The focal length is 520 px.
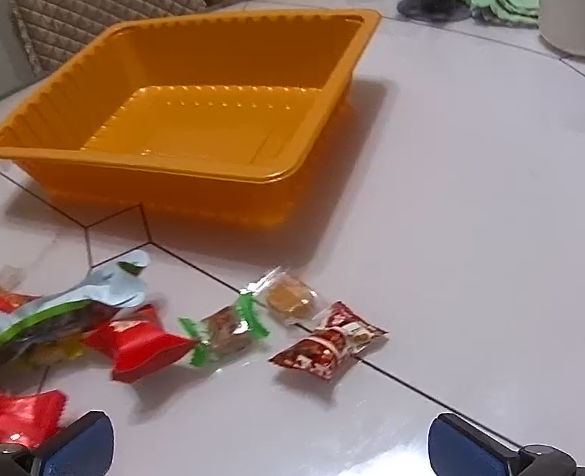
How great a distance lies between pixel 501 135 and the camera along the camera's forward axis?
0.369 meters

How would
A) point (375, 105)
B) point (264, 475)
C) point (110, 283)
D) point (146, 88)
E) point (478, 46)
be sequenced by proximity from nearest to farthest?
point (264, 475), point (110, 283), point (375, 105), point (478, 46), point (146, 88)

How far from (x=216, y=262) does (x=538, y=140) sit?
0.818 ft

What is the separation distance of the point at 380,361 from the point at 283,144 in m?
0.195

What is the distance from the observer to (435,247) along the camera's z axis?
30.5cm

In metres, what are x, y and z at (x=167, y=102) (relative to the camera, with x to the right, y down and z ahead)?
(-0.116, -0.130, 0.477)

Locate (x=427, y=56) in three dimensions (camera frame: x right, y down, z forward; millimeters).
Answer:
(126, -172, 466)

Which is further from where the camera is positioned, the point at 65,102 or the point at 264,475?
the point at 65,102

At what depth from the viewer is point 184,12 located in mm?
1146

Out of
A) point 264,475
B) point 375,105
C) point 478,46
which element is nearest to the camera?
point 264,475

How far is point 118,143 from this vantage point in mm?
442

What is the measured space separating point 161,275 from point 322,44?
0.760ft

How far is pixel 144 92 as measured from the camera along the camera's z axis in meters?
0.501

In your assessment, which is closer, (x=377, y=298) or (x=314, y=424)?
(x=314, y=424)

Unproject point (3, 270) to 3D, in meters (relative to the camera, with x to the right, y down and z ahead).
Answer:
(-0.220, 0.020, 0.359)

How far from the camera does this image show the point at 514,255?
291 mm

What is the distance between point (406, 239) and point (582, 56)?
30.7 centimetres

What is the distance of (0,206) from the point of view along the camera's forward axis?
0.420m

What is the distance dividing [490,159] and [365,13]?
15.1 centimetres

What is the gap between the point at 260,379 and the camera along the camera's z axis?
0.863 ft

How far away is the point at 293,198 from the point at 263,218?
24 millimetres

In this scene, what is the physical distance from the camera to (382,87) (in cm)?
43.6
